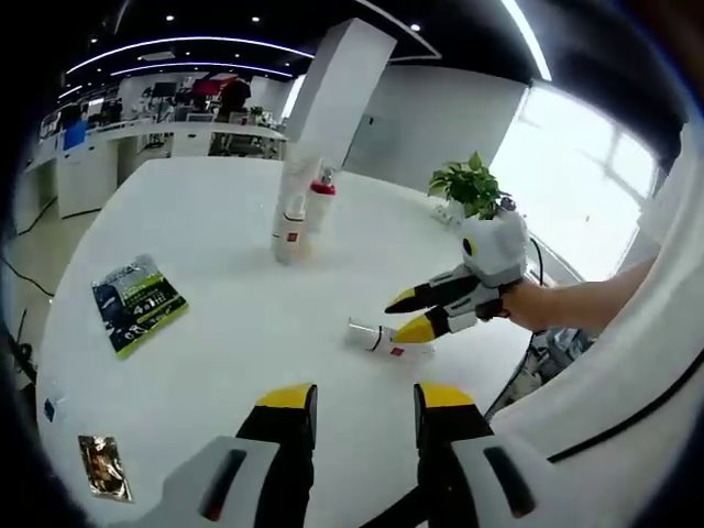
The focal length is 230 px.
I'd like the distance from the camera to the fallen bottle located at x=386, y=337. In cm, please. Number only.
28
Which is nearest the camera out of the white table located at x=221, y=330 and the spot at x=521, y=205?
white table located at x=221, y=330
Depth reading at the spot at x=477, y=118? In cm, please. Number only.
199
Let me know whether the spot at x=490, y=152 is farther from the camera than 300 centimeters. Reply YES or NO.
NO
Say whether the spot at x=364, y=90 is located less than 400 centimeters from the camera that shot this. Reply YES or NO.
YES
